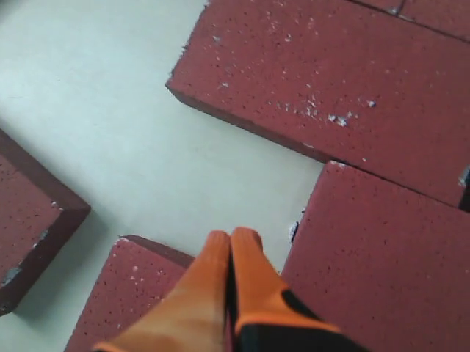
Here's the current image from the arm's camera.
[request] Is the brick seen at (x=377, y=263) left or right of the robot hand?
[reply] right
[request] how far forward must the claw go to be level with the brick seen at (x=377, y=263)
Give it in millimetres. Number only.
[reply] 113
